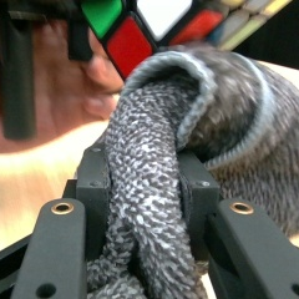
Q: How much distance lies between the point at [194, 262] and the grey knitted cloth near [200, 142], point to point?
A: 4.0 centimeters
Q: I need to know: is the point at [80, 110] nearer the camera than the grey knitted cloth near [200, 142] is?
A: no
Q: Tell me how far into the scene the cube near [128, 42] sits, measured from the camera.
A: 9.1 centimeters
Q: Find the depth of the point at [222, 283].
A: 6.7 centimeters
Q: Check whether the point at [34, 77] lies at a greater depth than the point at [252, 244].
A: yes
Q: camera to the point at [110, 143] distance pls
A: 8.8 centimeters
